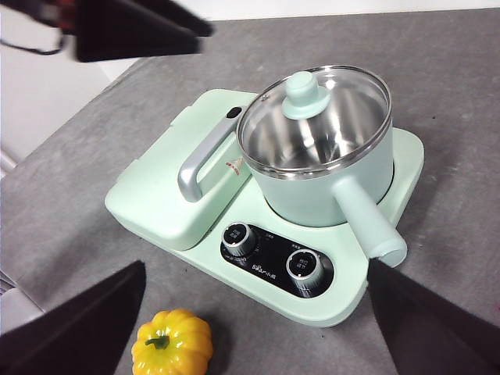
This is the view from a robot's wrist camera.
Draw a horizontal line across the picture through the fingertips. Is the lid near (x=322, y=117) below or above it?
above
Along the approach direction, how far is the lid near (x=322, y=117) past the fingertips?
roughly 25.9 centimetres
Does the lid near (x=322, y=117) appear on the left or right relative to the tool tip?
right
